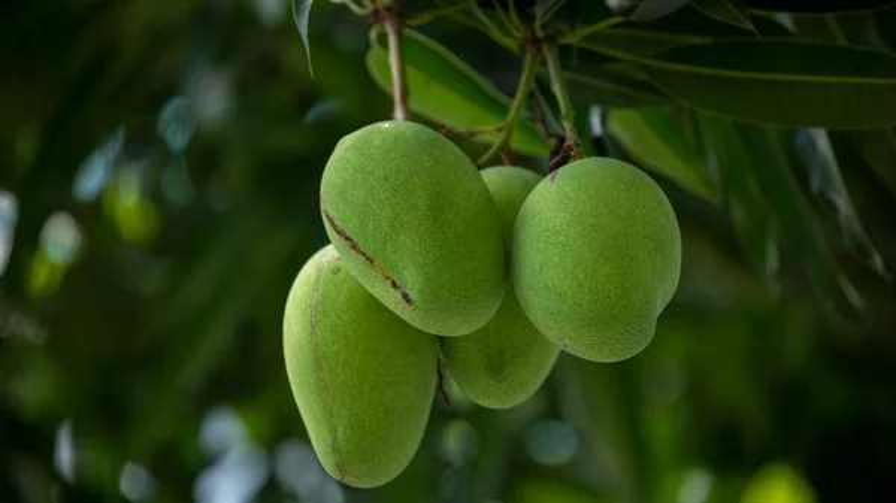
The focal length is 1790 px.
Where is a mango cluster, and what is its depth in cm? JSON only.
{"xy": [463, 285], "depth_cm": 75.3}
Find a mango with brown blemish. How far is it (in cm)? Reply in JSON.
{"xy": [356, 373], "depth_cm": 78.6}
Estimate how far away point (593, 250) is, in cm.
74.6
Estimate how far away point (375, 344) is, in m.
0.789
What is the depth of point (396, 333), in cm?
79.8
